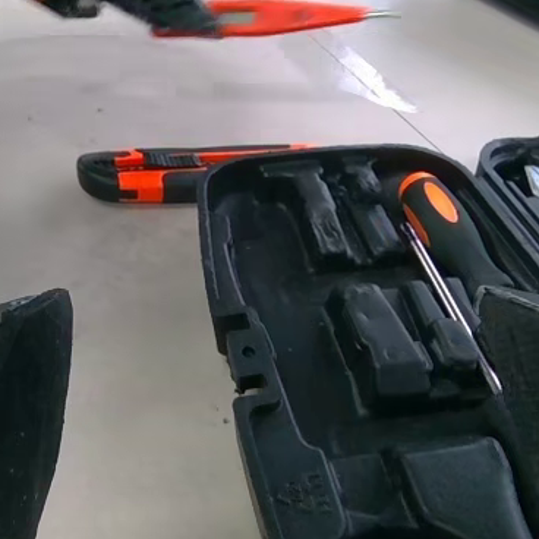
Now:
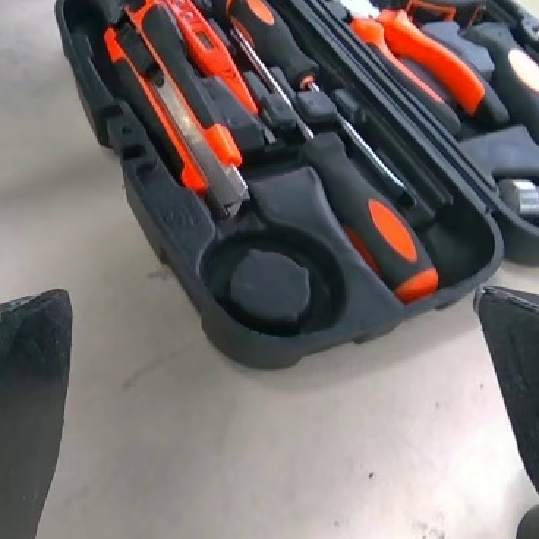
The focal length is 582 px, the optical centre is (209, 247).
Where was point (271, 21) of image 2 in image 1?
[454, 217]
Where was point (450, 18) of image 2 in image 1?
out of view
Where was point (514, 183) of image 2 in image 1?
out of view
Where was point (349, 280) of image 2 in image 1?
out of view
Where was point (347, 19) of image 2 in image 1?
out of view
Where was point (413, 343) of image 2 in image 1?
out of view
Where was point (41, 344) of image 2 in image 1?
on the gripper
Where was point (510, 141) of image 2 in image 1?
out of view
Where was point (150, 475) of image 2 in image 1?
out of view
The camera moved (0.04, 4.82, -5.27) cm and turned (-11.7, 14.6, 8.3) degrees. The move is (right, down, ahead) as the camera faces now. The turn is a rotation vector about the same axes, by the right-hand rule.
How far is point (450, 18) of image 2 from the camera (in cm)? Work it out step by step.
Match in image 1: out of view, so can't triangulate
Estimated depth ≈ 35.7 cm
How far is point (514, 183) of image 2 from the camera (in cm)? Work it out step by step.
Match in image 1: out of view, so can't triangulate
Estimated depth ≈ 27.2 cm
